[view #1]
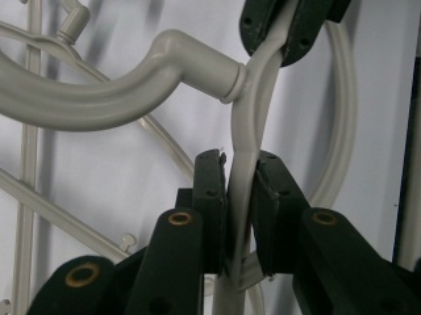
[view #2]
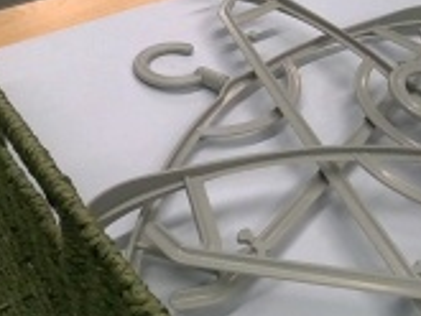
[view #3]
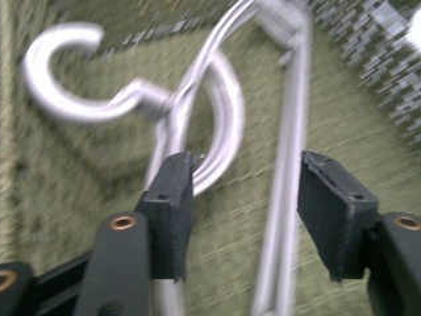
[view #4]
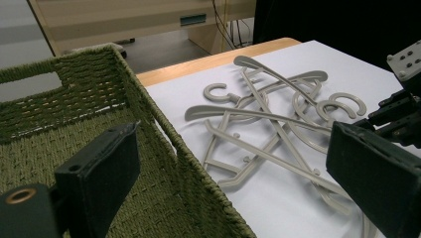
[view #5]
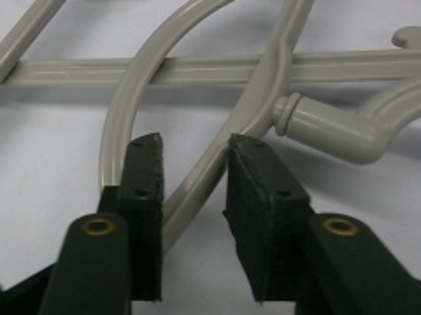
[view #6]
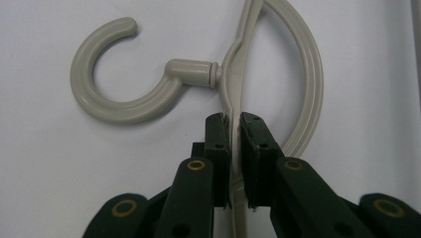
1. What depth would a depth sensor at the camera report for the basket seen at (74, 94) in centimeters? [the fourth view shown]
34.3
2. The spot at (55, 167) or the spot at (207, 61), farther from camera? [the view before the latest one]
spot at (55, 167)
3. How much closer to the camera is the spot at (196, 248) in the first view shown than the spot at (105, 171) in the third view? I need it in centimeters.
17.6
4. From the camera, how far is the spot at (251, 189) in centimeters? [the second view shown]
35.2
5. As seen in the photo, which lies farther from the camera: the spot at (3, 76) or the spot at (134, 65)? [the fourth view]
spot at (134, 65)
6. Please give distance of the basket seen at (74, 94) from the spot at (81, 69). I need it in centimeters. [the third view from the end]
4.5
